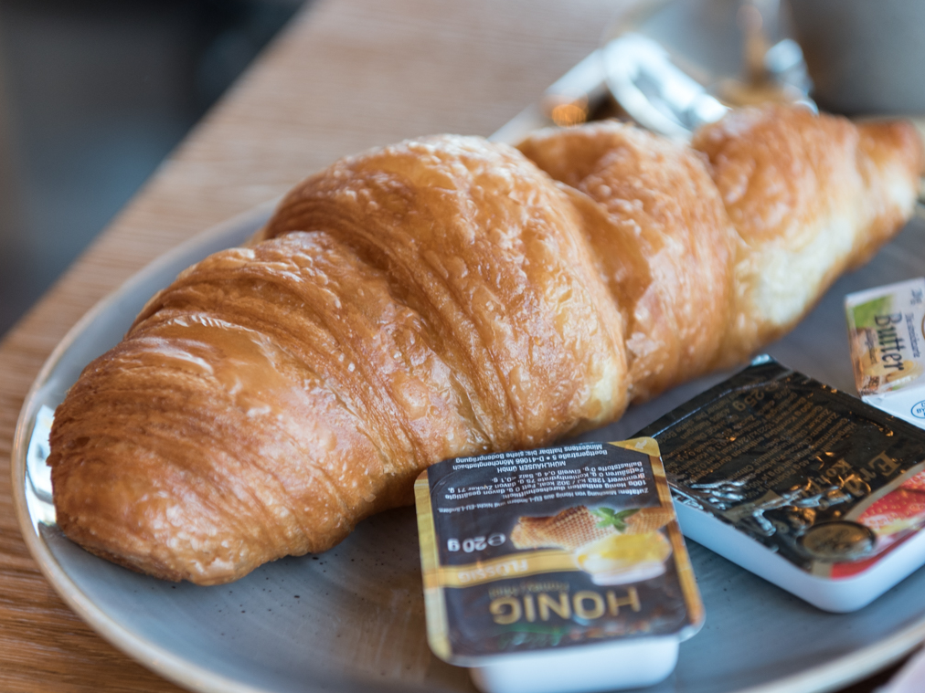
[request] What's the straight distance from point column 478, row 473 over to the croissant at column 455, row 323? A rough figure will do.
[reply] 3 centimetres
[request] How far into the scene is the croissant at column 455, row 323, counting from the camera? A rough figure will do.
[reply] 31 centimetres
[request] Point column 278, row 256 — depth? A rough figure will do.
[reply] 32 centimetres
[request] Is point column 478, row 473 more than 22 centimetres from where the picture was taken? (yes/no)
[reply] yes
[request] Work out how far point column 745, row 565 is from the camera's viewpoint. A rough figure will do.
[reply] 29 centimetres
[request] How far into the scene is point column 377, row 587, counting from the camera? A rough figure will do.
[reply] 30 centimetres
